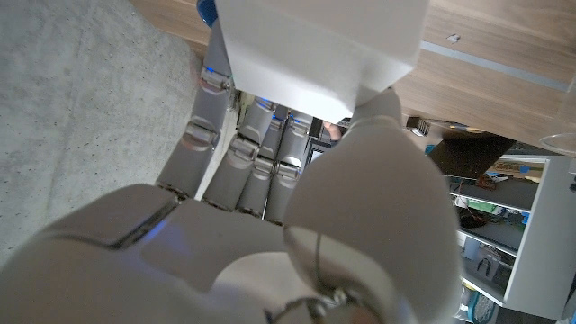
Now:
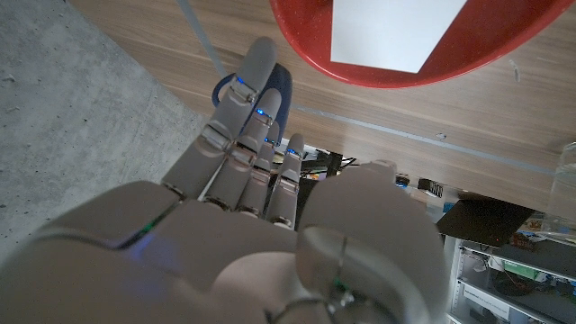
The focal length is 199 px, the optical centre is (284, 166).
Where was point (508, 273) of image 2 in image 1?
[470, 209]
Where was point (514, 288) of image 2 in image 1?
[472, 221]
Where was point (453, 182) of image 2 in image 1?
[443, 111]
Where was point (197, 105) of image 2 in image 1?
[158, 17]
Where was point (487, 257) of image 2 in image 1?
[454, 197]
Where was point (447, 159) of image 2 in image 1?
[449, 79]
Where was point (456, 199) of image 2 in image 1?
[440, 139]
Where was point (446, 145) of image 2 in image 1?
[455, 54]
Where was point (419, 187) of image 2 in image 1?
[408, 125]
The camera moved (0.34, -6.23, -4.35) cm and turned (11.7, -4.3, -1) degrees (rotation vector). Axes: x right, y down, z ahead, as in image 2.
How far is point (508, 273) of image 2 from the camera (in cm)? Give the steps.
In image 1: (470, 209)
Lens distortion: small, but non-square pixels can throw off triangulation
Depth: about 174.9 cm
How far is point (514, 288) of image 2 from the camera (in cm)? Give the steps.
In image 1: (472, 221)
Lens distortion: small, but non-square pixels can throw off triangulation
Depth: about 172.5 cm
